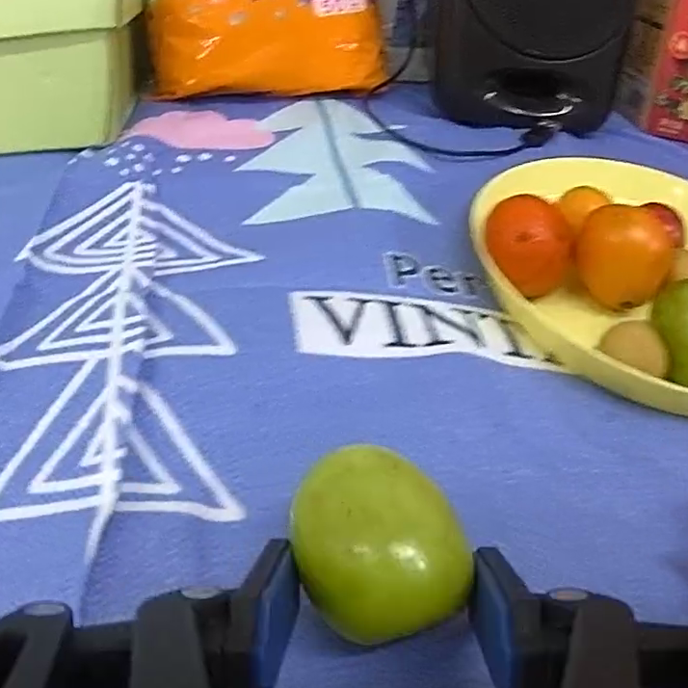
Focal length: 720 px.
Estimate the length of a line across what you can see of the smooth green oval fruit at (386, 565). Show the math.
Real size ~ 4.2 cm
Edges: (330, 452), (420, 631)
Size in pixels = sqrt((420 - 330)**2 + (631 - 452)**2) = 200 px
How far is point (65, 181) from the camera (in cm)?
32.8
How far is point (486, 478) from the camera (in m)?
0.217
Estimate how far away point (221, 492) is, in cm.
19.8
